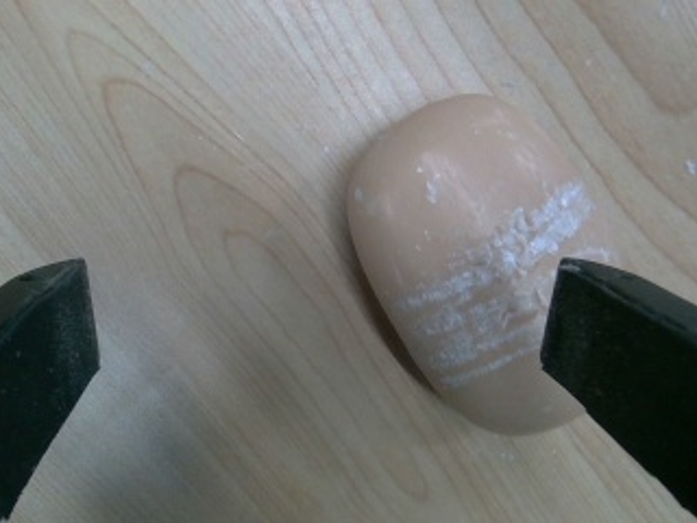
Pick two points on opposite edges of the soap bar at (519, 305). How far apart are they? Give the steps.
Actual size ≈ 8.9 cm
Edge pixels: (407, 115), (582, 411)
Size in pixels = √((582 − 407)² + (411 − 115)²) = 344 px
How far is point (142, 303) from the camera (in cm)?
13.6
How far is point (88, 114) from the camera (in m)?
0.127
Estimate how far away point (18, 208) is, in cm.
13.1
